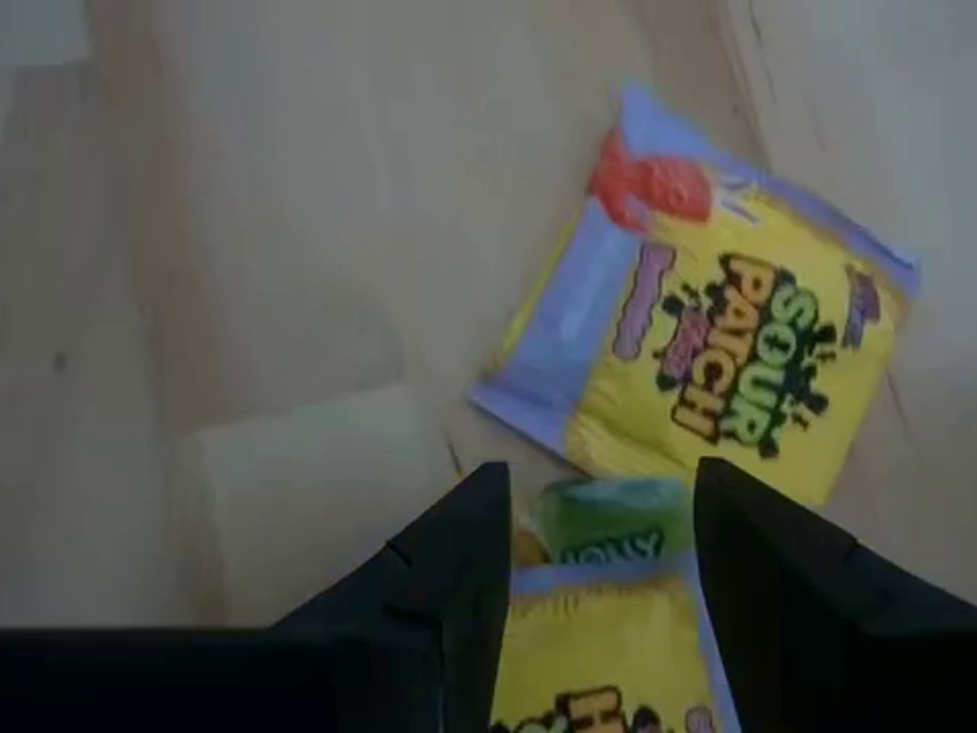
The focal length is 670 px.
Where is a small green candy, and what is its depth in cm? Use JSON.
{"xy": [603, 524], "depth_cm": 12.6}
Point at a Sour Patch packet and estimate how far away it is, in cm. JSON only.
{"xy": [703, 377], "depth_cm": 13.4}
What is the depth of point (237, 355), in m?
0.126
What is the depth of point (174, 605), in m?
0.116
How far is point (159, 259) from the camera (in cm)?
12.6
